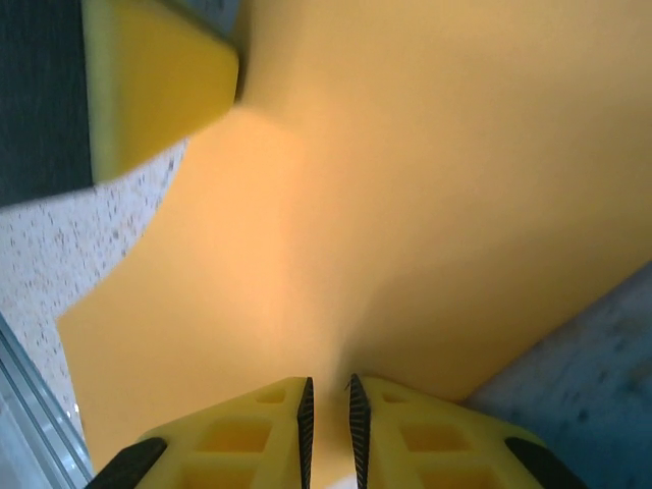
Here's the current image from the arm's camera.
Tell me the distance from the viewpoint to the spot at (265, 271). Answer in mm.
Depth: 106 mm.
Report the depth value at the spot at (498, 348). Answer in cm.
7.3 cm from the camera.
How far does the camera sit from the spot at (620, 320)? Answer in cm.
6.1 cm.
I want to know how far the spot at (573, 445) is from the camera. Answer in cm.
I'd say 6.8 cm.
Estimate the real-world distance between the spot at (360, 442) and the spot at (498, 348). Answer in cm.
My estimate is 3.3 cm.
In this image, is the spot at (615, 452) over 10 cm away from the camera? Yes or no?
No.
